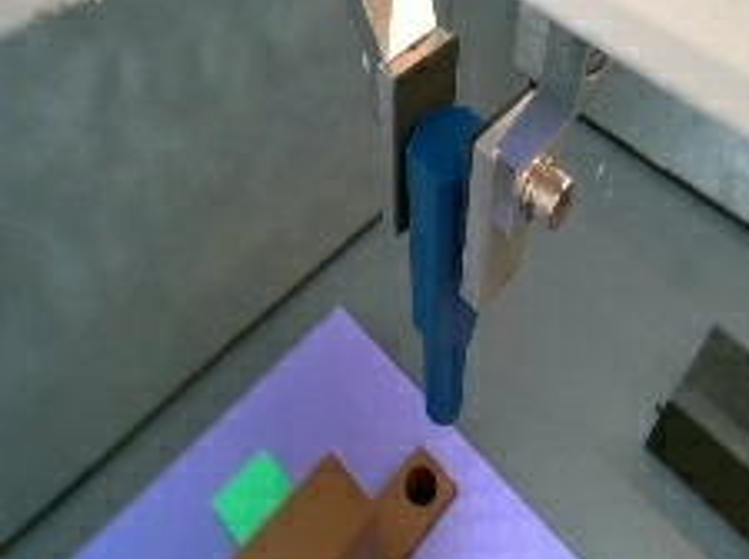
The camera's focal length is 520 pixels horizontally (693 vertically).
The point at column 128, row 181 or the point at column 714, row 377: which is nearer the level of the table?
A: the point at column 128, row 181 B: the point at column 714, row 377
B
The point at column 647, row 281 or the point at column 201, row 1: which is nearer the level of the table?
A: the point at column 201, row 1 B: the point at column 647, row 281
B
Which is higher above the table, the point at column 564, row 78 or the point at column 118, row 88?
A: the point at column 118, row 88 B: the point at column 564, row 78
B
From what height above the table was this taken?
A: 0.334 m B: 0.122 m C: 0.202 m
A
